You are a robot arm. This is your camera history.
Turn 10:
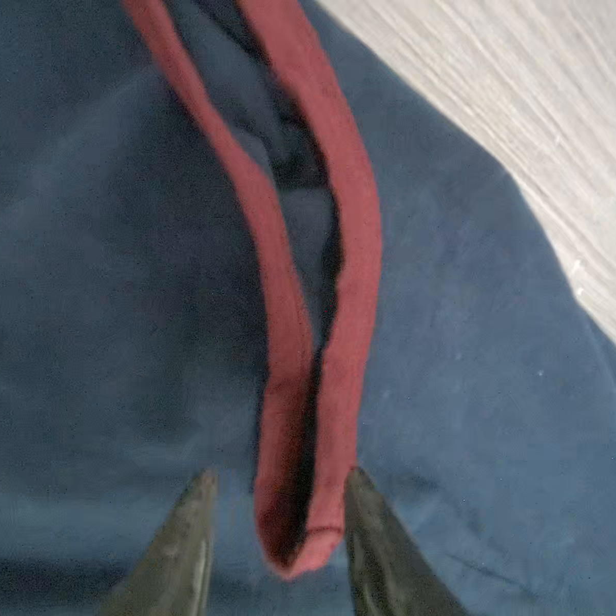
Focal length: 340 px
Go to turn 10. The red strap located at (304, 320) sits 2.1 in from the gripper's fingertips.
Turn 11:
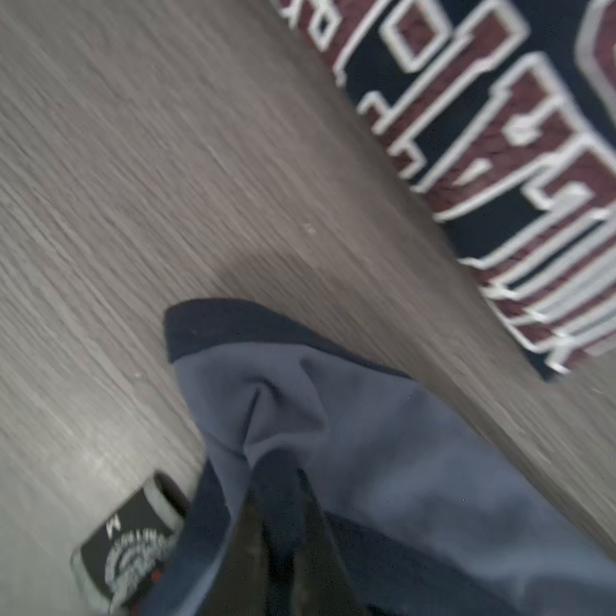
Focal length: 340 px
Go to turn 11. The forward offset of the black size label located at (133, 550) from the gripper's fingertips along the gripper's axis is 0.6 in.
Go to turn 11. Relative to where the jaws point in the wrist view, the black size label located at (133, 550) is 1.9 in down.
